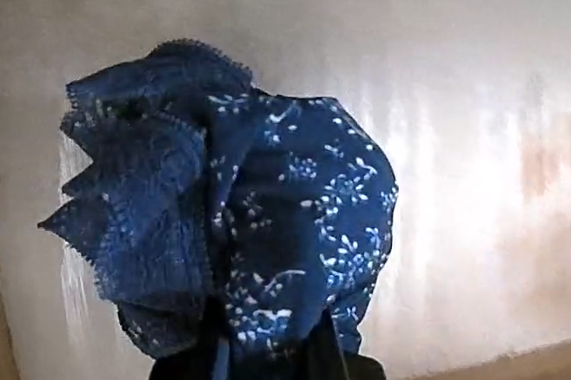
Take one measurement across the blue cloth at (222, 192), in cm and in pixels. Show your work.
Actual span ≈ 6.4 cm
Edges: (154, 356), (265, 93)
Apparent span = sqrt((265 - 154)^2 + (356 - 93)^2) = 285 px
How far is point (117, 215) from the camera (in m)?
0.106
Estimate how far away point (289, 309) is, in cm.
10.2
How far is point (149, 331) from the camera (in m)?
0.115
